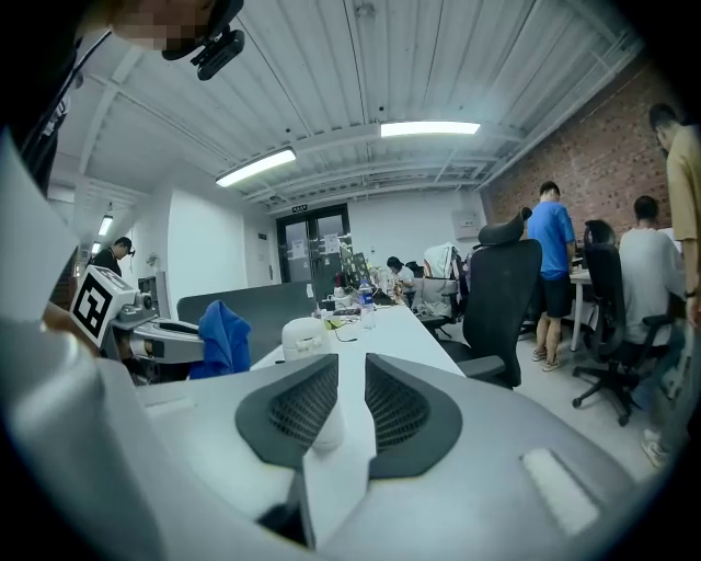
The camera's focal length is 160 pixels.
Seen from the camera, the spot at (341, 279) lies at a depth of 1.47 metres.
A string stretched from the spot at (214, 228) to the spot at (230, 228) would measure 0.36 metres.
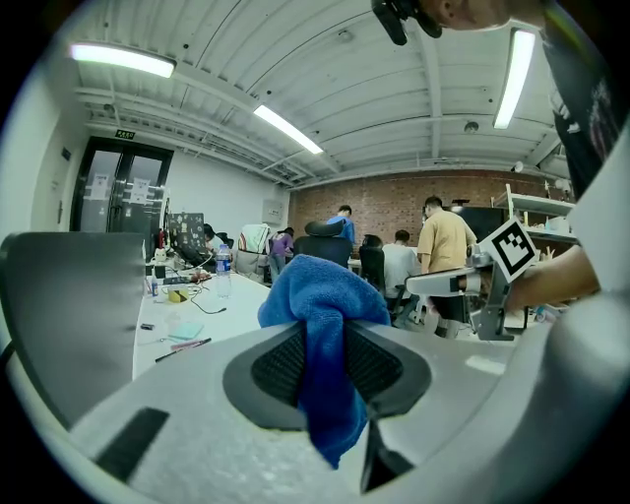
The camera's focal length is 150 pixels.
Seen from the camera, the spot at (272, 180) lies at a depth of 3.70 metres.
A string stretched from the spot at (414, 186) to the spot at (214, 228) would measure 4.05 metres.
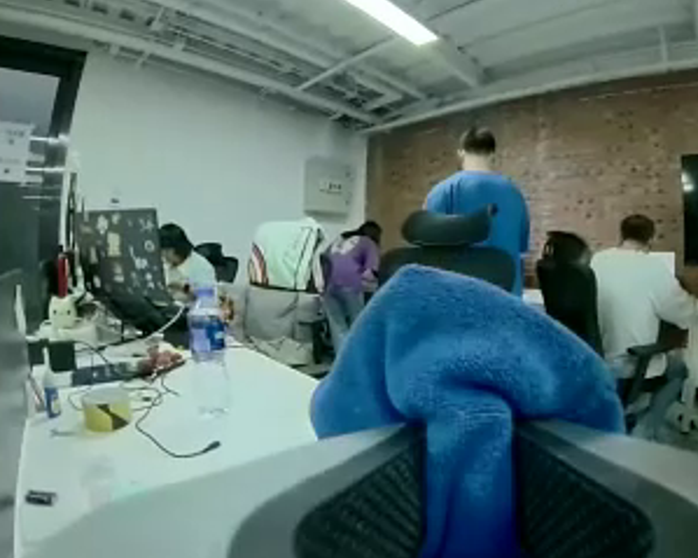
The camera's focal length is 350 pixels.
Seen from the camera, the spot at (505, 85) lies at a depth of 2.65 metres.
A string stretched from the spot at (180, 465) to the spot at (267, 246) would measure 1.66 metres.
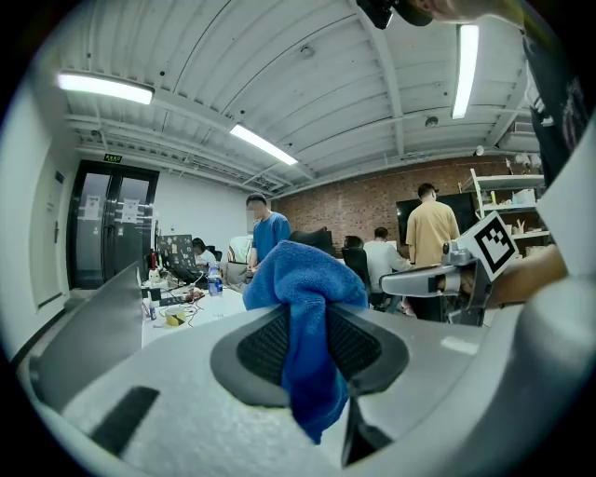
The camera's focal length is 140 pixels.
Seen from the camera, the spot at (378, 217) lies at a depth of 2.52 metres.
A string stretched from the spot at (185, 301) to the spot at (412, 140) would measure 3.67 metres.
